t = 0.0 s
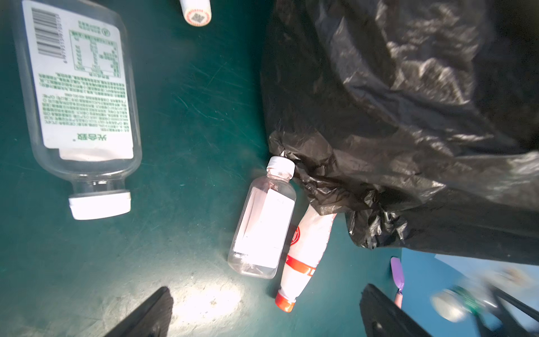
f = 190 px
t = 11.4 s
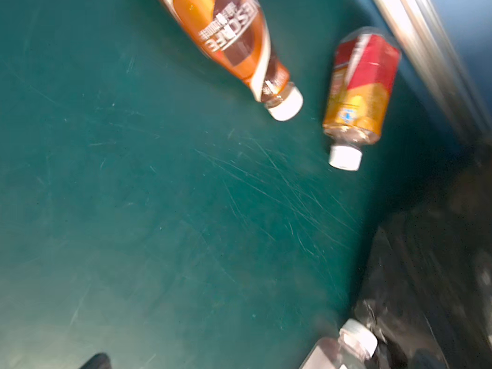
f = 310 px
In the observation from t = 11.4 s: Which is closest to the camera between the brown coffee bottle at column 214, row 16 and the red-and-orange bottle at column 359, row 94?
brown coffee bottle
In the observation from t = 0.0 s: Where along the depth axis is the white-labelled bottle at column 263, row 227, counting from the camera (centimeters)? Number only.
25
